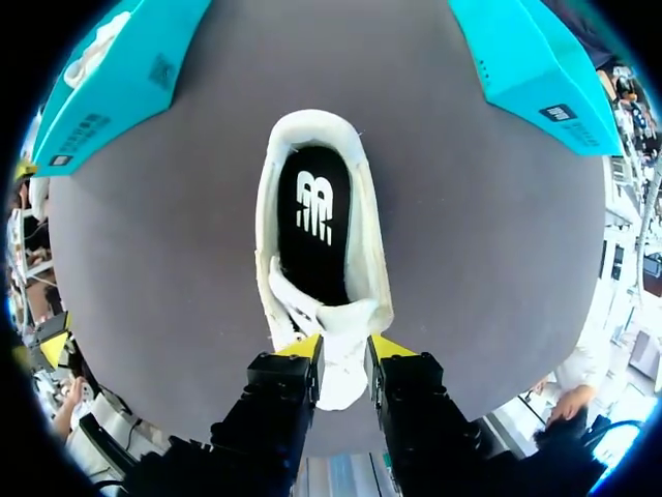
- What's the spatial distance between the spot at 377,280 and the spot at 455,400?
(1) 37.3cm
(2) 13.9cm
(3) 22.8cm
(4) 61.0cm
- (1)
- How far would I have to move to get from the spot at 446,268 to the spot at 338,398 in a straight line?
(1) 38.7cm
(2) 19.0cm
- (2)
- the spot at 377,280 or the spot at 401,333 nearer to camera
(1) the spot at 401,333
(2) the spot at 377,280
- (2)
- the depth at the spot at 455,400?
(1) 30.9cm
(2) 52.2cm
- (1)
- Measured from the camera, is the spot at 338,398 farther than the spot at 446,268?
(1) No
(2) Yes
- (1)
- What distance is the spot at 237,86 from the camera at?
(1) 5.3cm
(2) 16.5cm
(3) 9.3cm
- (2)
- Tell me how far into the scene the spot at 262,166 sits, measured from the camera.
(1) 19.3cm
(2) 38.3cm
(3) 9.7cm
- (1)
